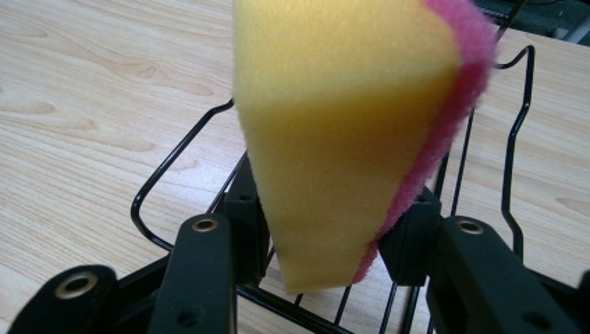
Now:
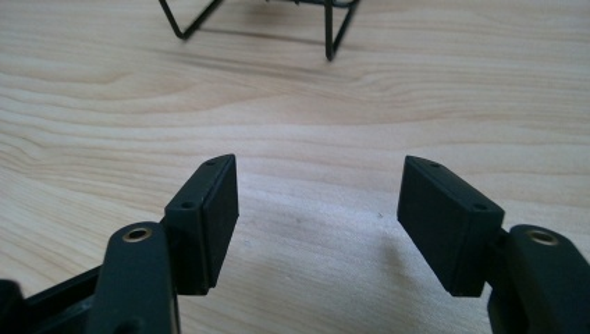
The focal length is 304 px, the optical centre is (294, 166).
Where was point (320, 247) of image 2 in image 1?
out of view
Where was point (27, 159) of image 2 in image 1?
out of view
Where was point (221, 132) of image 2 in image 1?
out of view
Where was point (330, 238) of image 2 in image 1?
out of view
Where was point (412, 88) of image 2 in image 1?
out of view
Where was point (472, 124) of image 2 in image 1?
out of view
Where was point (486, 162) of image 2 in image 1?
out of view
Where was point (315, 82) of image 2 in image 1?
out of view
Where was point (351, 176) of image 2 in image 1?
out of view
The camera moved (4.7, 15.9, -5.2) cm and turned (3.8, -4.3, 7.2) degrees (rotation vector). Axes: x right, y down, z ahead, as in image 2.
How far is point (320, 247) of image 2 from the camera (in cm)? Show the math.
Same point in image 1: out of view, so can't triangulate
Depth ~ 11.9 cm
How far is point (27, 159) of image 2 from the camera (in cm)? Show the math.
Same point in image 1: out of view, so can't triangulate
Depth ~ 16.4 cm
